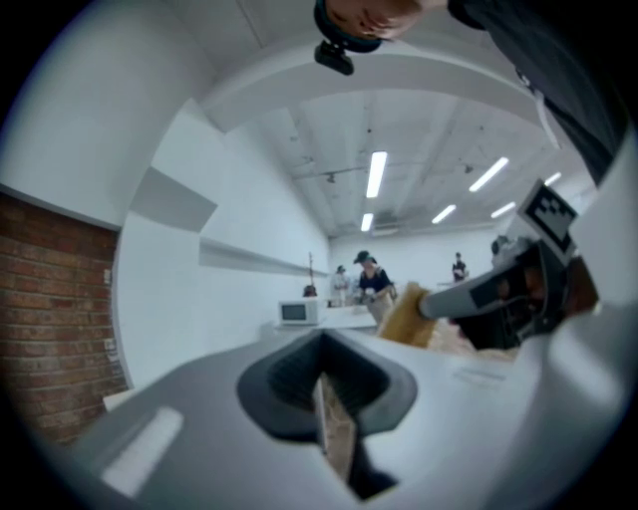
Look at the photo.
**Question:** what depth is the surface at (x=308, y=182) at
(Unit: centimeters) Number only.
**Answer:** 283.7

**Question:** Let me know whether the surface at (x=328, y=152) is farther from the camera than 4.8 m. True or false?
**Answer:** false

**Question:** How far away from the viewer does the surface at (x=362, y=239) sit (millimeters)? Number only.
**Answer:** 5454

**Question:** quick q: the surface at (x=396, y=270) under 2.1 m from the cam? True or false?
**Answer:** false

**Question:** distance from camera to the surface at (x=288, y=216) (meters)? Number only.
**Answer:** 2.188

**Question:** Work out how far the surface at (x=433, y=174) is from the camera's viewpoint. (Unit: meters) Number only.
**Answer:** 2.806

